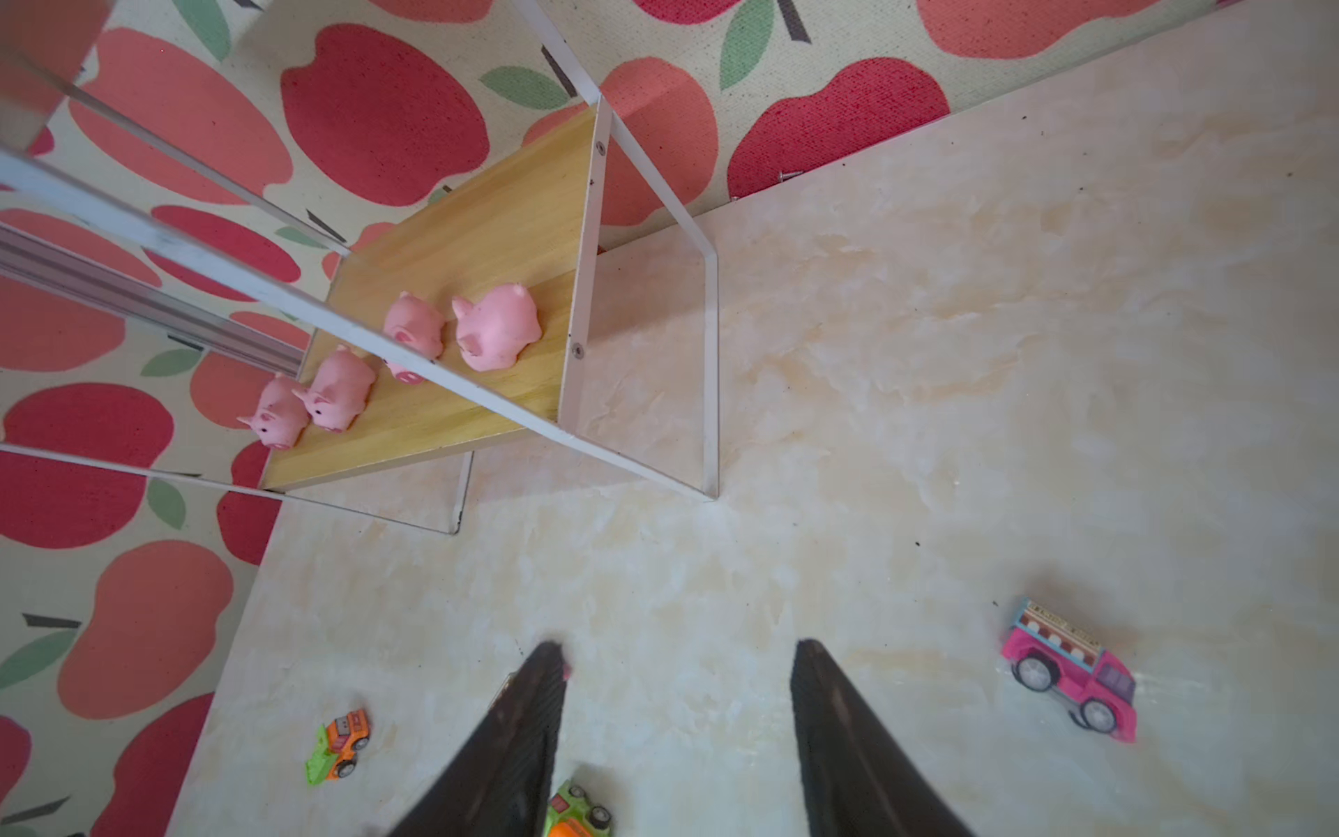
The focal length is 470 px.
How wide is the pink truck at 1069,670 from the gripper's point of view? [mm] 27
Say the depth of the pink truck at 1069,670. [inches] 7.8
